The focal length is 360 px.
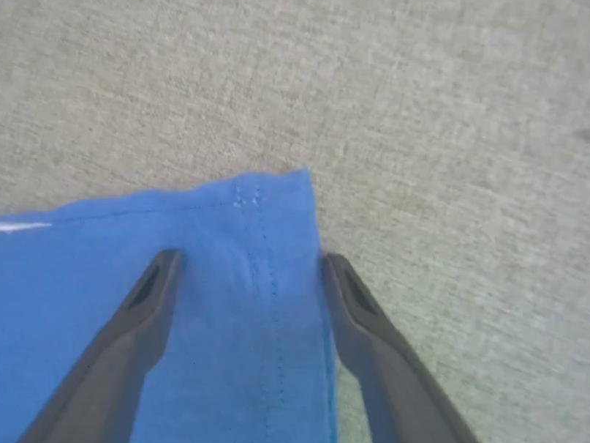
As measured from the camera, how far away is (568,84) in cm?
10.3

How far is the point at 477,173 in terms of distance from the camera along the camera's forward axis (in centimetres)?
10.1

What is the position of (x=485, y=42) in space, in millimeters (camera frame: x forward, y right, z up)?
(101, 49, 46)

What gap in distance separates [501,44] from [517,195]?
0.130 feet

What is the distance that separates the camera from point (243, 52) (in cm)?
9.7

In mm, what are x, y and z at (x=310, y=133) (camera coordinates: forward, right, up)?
(98, 4, 23)

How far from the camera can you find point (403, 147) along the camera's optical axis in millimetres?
100

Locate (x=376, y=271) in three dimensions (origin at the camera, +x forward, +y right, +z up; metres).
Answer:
(0.100, 0.021, -0.013)

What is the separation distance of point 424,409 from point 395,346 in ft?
0.043

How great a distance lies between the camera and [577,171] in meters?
0.103

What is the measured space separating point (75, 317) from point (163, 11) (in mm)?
92

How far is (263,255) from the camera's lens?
0.099 meters

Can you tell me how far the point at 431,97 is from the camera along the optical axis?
100 mm

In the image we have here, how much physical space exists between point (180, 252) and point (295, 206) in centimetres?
3.4

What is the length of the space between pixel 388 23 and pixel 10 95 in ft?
0.354

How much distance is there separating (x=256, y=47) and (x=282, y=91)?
0.045 feet

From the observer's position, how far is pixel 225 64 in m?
0.097

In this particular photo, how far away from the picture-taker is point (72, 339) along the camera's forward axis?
0.321 feet
